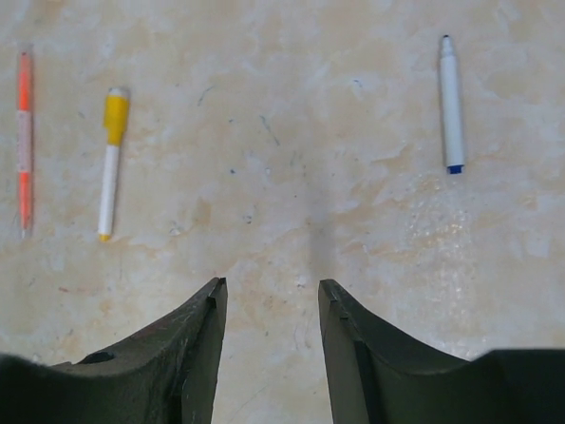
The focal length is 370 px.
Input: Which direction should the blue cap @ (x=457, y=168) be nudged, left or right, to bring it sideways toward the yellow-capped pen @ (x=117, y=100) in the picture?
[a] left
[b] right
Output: a
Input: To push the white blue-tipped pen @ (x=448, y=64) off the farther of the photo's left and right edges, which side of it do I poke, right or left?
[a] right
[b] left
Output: a
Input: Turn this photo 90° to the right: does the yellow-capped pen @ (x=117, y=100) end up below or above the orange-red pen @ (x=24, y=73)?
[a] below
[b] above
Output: a
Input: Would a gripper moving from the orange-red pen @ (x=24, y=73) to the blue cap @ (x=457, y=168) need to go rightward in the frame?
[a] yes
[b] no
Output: a
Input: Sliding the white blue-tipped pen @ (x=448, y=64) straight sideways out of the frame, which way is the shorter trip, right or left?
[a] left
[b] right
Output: b
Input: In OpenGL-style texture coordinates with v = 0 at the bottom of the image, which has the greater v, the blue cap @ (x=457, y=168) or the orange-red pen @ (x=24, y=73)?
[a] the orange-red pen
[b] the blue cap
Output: a
